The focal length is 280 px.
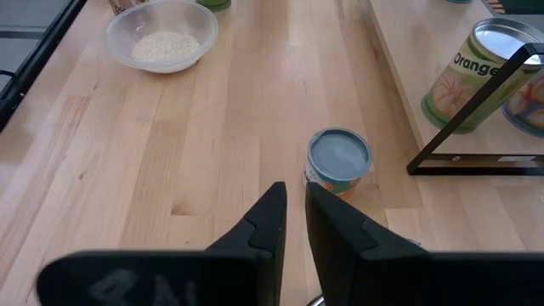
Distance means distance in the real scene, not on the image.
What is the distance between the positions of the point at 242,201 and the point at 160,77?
0.769ft

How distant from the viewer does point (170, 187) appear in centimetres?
31.4

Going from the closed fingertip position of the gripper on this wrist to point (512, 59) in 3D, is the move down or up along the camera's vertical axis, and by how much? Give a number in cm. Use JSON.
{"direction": "up", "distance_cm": 8.4}

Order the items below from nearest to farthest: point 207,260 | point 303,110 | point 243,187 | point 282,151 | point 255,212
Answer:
point 207,260, point 255,212, point 243,187, point 282,151, point 303,110

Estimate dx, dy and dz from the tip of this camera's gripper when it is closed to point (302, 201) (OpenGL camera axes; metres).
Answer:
(0.027, -0.035, -0.201)

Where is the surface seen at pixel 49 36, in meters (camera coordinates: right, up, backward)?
(-0.363, 0.195, -0.453)

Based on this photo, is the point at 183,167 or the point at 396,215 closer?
the point at 396,215

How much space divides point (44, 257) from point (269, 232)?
0.31 m

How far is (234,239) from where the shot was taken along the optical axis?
2.49 inches

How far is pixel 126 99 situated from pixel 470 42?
0.41m

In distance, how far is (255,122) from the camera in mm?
369

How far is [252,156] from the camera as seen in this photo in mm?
341

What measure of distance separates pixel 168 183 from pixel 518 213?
0.40m

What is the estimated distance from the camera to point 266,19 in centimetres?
49.8

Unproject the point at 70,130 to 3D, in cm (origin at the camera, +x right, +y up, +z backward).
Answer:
(-25.5, 3.0, -35.2)

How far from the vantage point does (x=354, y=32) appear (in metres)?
0.48

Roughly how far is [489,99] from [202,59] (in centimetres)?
37.2

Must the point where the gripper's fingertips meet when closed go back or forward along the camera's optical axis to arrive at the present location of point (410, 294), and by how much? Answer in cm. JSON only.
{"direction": "back", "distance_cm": 6.7}

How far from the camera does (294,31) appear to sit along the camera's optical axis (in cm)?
48.3

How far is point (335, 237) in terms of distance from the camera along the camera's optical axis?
0.239 ft

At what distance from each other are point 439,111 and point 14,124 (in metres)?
0.52

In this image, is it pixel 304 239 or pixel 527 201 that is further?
pixel 527 201

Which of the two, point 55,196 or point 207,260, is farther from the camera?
point 55,196

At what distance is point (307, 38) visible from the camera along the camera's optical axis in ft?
1.55

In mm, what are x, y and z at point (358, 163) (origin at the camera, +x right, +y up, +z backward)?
(91, -10, -280)

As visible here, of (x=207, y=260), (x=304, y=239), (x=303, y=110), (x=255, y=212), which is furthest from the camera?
(x=303, y=110)

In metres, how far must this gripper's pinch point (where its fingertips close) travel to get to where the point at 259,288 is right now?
0.07
